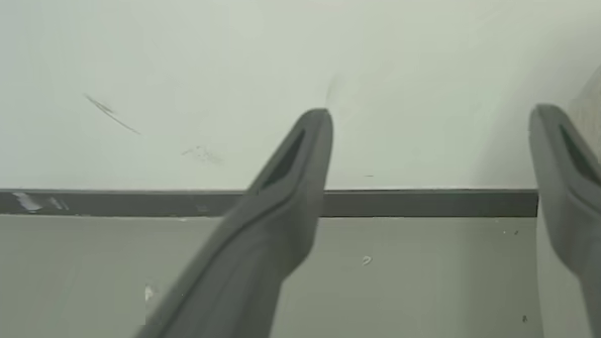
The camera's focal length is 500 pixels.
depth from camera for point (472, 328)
About 48.9 centimeters.
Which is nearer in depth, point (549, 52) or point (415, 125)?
Point (549, 52).
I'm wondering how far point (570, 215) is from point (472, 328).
About 45.7 centimeters.
